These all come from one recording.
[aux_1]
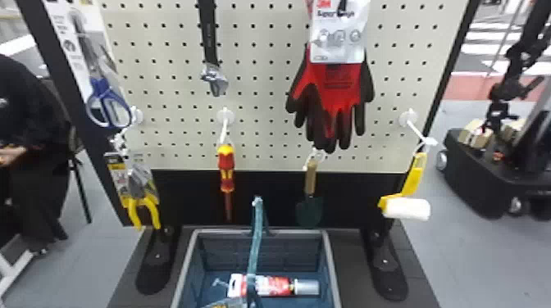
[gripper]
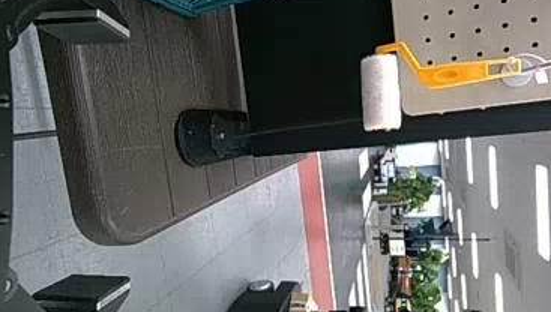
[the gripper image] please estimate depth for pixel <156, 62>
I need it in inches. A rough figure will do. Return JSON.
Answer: {"result_in": 14}
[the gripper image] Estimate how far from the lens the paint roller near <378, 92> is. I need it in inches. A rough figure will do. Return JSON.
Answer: {"result_in": 13}
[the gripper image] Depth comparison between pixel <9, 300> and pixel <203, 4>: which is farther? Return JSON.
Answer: {"result": "pixel <203, 4>"}
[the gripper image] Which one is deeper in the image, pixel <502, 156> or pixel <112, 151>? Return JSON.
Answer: {"result": "pixel <502, 156>"}
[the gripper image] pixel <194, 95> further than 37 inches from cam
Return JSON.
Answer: {"result": false}
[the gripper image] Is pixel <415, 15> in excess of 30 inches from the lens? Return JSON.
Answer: {"result": false}
